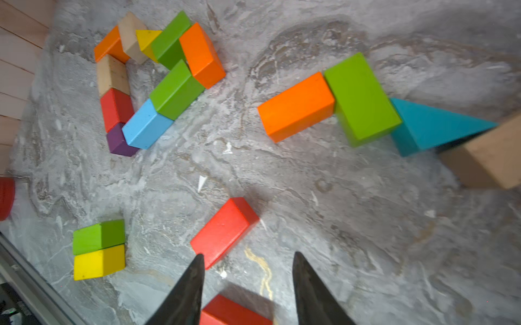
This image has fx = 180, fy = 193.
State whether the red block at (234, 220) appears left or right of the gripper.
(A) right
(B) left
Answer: B
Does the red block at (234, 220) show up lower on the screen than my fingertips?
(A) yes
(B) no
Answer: B
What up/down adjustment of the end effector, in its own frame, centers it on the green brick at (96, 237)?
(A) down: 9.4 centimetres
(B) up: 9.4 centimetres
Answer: A
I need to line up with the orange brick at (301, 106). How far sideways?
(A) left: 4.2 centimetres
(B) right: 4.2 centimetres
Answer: B
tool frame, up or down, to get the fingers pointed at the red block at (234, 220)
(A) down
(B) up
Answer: A
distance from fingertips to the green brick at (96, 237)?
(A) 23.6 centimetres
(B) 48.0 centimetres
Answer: A
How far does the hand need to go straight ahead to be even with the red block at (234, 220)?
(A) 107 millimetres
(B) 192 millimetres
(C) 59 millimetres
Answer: C
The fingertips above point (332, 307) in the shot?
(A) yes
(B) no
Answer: A
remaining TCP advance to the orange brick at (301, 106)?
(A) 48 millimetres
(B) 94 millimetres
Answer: B
